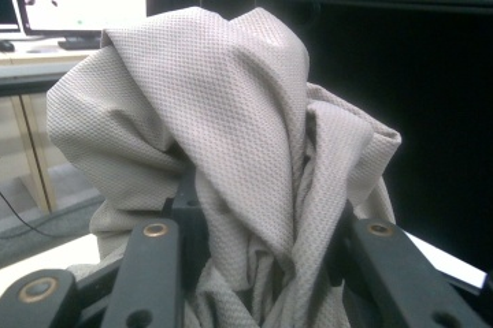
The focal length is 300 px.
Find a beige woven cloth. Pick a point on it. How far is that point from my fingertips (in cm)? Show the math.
Where the fingertips would meet: pixel (247, 183), depth ~ 11.4 cm
Beige woven cloth: pixel (192, 79), depth ~ 8.1 cm
Forward = object depth - fingertip depth = 8.1 - 11.4 = -3.3 cm
Right of the fingertips ~ -1.8 cm
Down from the fingertips ~ -3.1 cm
Distance = sqrt(forward**2 + right**2 + down**2) = sqrt((-3.3)**2 + (-1.8)**2 + (-3.1)**2) = 4.9 cm
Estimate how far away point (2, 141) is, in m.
1.189
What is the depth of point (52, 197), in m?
1.457
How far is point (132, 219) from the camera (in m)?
0.114
